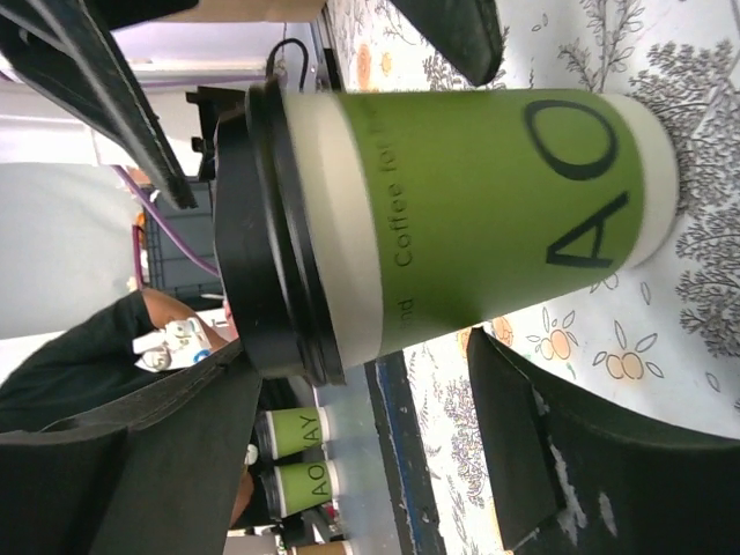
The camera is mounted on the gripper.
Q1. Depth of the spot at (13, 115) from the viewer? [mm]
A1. 341 mm.

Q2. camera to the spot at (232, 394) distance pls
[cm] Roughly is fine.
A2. 12 cm.

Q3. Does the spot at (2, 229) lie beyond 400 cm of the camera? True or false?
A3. False.

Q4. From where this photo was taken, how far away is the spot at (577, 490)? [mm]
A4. 73 mm.

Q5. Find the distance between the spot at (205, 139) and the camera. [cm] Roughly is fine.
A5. 41 cm.

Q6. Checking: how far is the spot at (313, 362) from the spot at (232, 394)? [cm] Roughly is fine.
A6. 3 cm.

